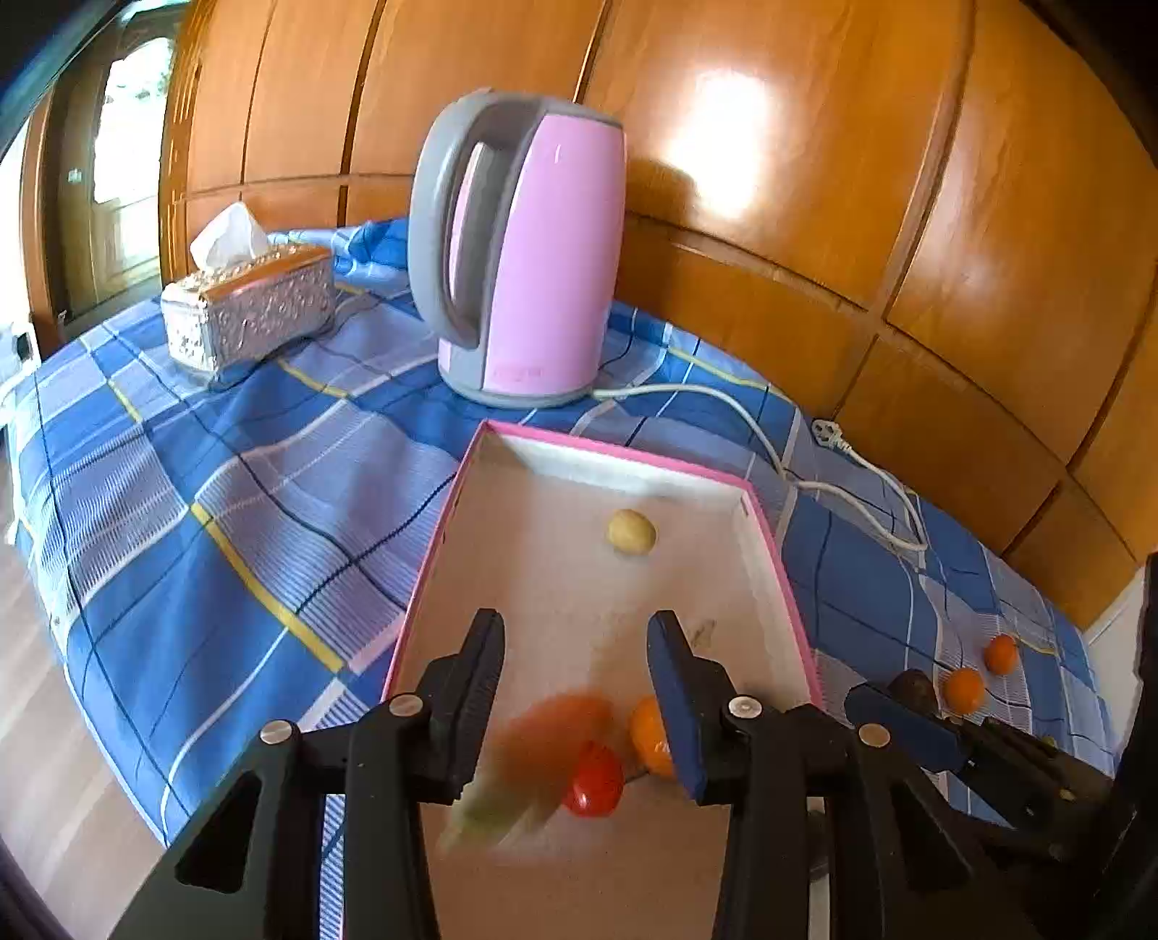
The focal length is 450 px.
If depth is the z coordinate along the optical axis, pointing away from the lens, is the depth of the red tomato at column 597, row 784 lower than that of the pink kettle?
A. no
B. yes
B
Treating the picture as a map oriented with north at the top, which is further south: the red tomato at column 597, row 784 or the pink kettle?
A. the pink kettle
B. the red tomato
B
